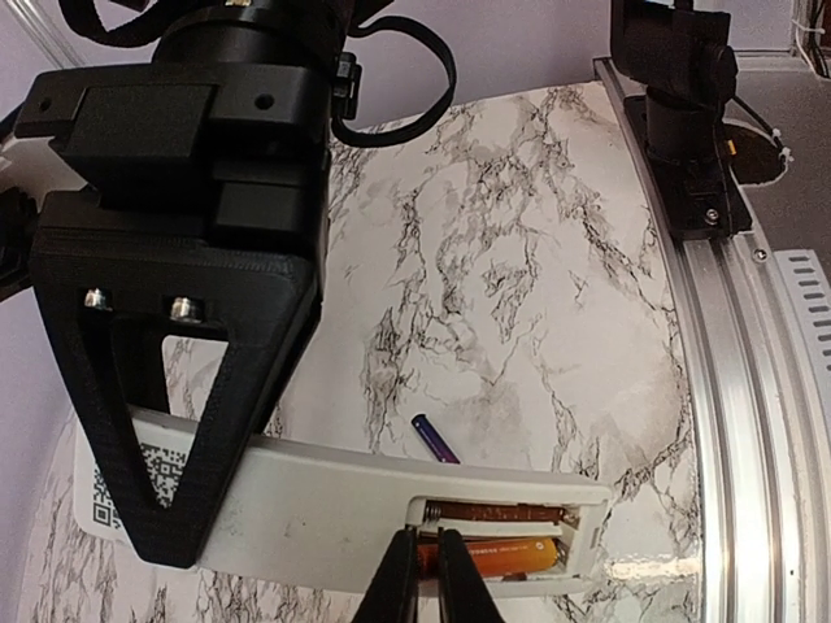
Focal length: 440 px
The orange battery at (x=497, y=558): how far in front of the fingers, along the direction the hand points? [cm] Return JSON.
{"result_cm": 0.6}
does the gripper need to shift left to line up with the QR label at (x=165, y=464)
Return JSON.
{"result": true}
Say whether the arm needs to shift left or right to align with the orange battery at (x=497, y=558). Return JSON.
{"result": "right"}
